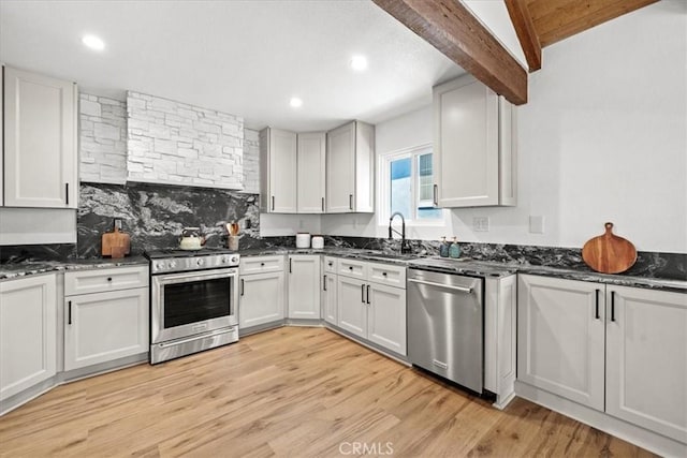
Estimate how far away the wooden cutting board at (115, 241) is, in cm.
302.0
